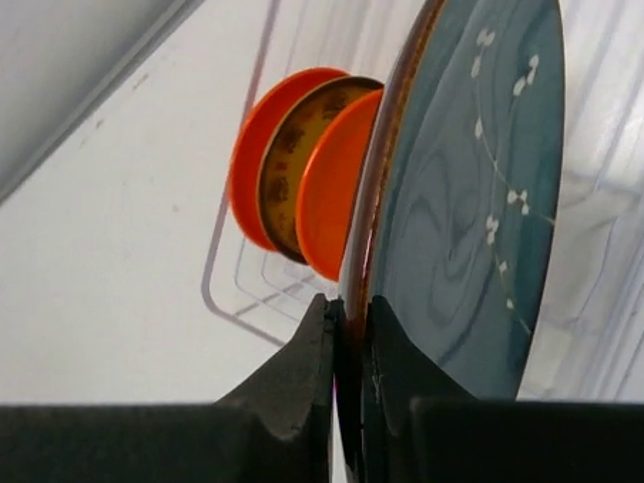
How far away does point (228, 355) sit from the point where this was shot in millimeters? No need to be exact. 594mm
camera to point (173, 362) distance pls
(Unit: millimeters) No need to be exact. 636mm
What distance is point (351, 87) from the camera at in millimeters? No need to be exact. 386mm
